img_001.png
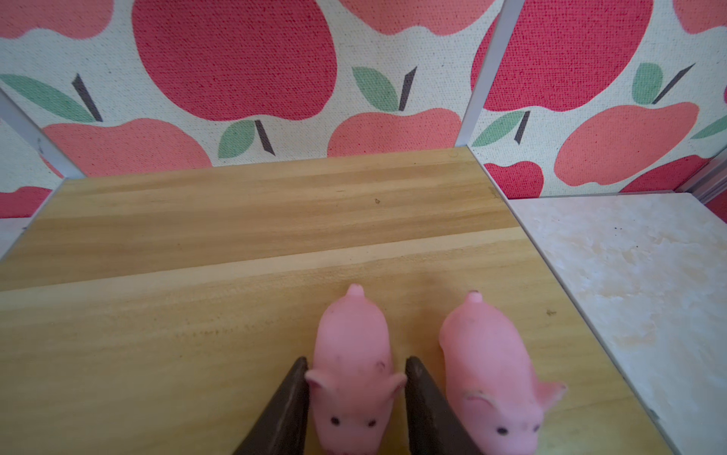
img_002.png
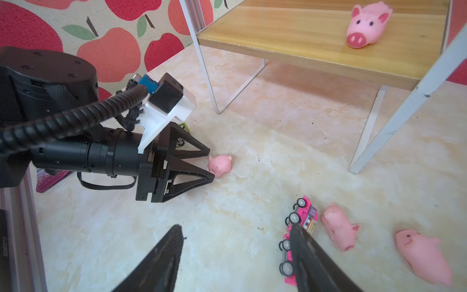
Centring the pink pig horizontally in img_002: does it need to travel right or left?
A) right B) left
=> B
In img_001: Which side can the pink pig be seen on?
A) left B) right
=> B
